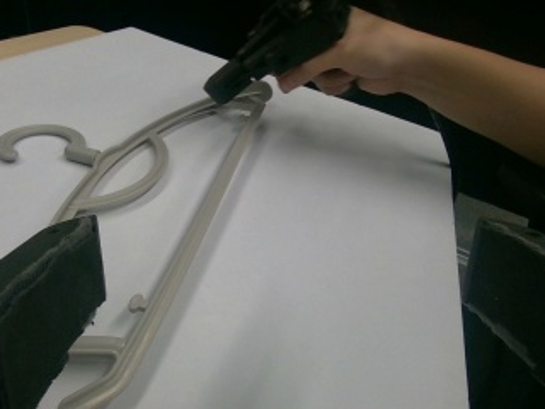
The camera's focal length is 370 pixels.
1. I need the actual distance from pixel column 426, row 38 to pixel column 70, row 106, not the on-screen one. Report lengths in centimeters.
33.8 centimetres.
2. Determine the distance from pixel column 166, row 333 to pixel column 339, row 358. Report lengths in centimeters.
10.0 centimetres.
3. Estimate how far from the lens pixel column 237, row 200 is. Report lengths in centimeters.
30.3 centimetres.
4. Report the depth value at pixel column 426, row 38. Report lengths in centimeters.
32.4 centimetres.
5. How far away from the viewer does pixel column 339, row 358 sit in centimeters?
21.4 centimetres.
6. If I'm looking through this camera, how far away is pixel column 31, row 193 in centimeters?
25.6 centimetres.
